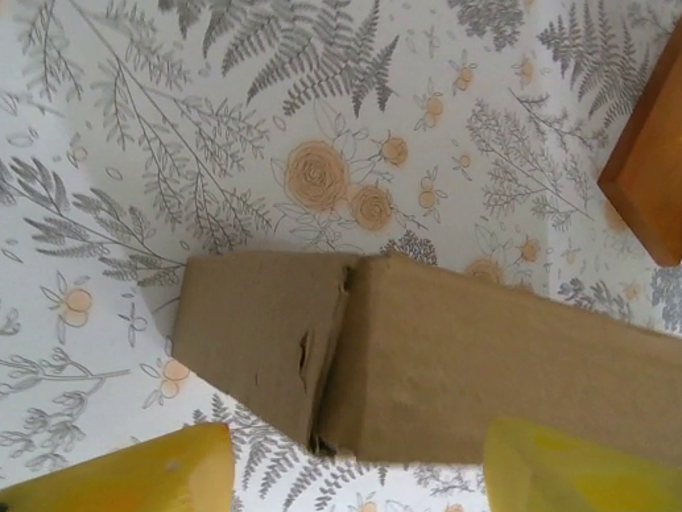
depth check: the box seen at (504, 370) vs the point at (56, 189), which is farther
Reply in plain English.
Answer:
Between the box seen at (504, 370) and the point at (56, 189), the more distant from the lens is the point at (56, 189).
What's the camera's distance to the point at (363, 31)? Reply in plain English.
Answer:
Measured from the camera, the point at (363, 31) is 30.7 cm away.
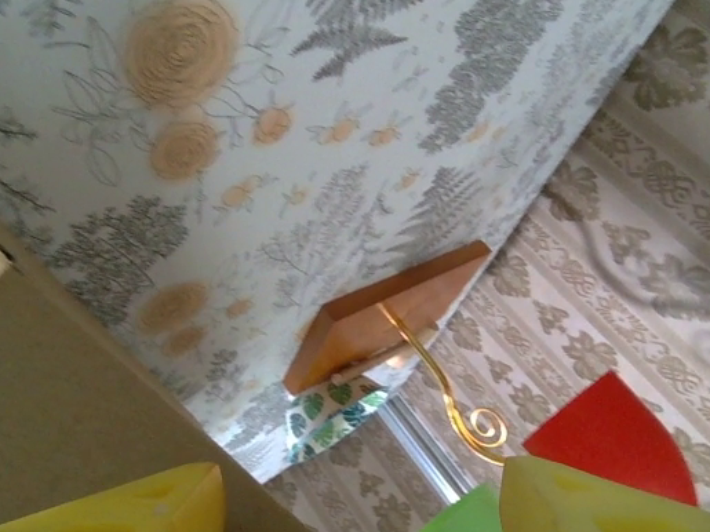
depth check: the point at (677, 138) vs the point at (570, 69), which is farther
Reply in plain English.
Answer:
Between the point at (677, 138) and the point at (570, 69), the more distant from the lens is the point at (677, 138).
What's the camera's distance to the point at (619, 55)? Reply in plain English.
Answer:
Measured from the camera, the point at (619, 55) is 40.9 cm away.
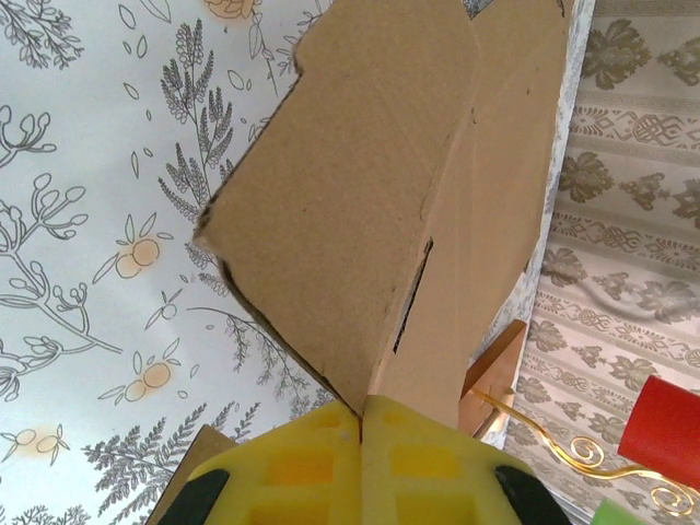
depth check: the point at (578, 432) vs the point at (26, 323), which is farther
Reply in plain English.
Answer:
Between the point at (578, 432) and the point at (26, 323), the more distant from the lens is the point at (578, 432).
What's the camera's distance to the point at (580, 268)? Reply in plain English.
Answer:
Measured from the camera, the point at (580, 268) is 59.8 cm away.
